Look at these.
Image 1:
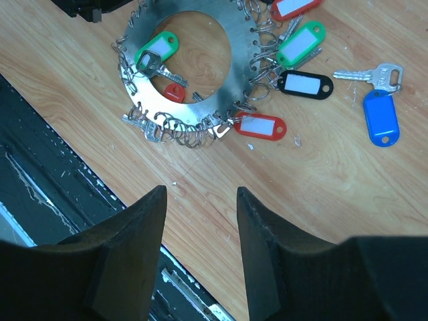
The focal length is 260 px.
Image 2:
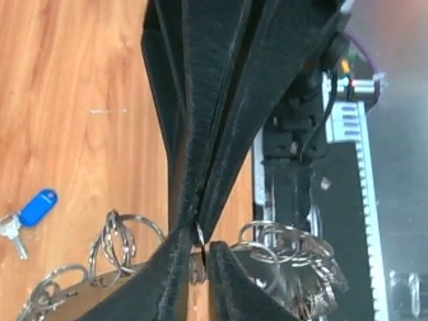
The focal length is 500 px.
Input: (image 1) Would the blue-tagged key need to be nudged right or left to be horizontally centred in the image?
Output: Left
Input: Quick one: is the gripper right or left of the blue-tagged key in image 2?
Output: Right
